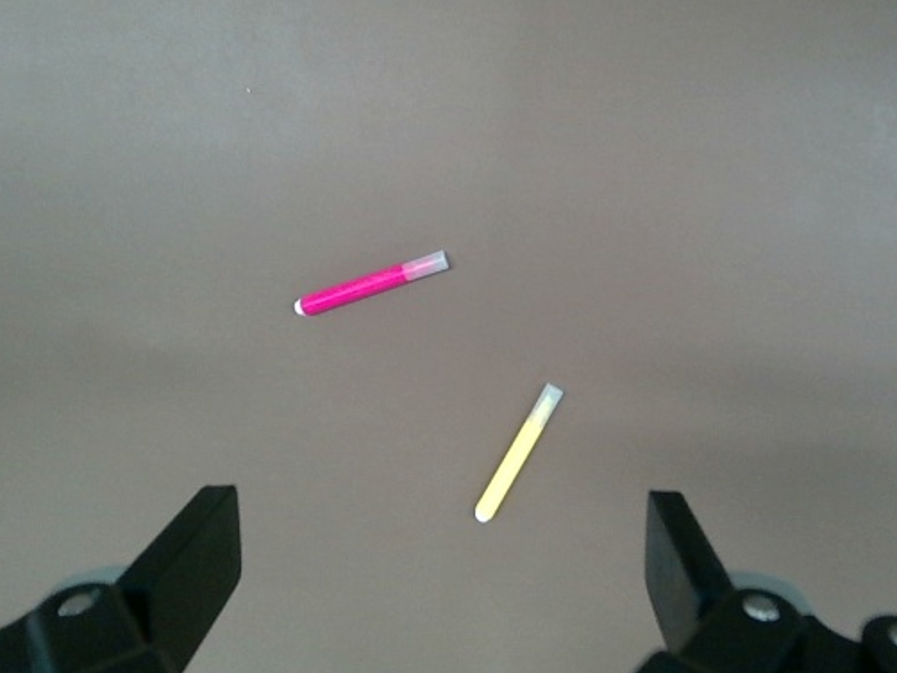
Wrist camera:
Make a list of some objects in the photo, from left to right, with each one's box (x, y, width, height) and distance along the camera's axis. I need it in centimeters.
- pink marker: [295, 250, 155, 66]; 57.9 cm
- yellow marker: [475, 384, 88, 139]; 58.6 cm

